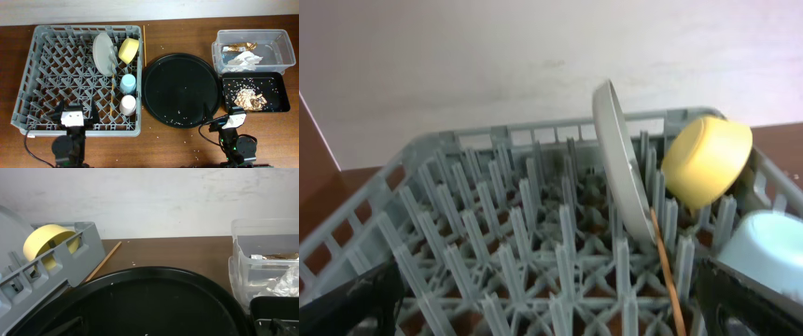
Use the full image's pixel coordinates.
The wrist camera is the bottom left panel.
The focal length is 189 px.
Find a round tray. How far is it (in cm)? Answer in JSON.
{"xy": [166, 311], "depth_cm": 33.5}
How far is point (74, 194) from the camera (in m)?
0.606
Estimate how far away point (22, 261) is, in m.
0.454
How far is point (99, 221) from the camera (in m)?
0.640
